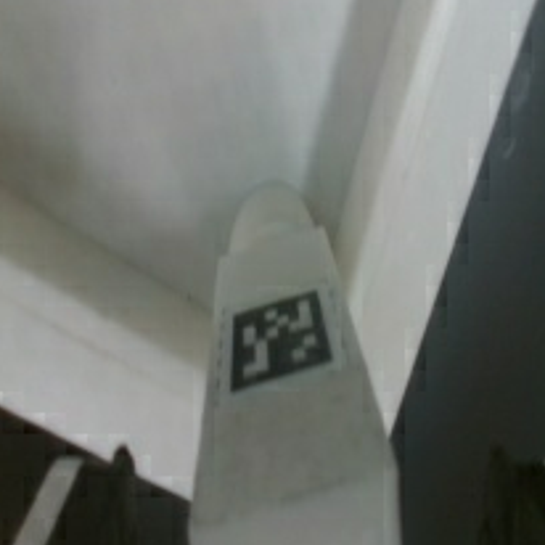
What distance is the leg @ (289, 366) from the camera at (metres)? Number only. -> 0.083
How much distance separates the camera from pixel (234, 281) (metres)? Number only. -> 0.107
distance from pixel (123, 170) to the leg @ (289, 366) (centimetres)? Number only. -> 8.4
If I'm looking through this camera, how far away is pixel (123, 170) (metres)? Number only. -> 0.141
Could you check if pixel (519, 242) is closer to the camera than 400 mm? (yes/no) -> Yes.
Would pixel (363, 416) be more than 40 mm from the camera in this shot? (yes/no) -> Yes.
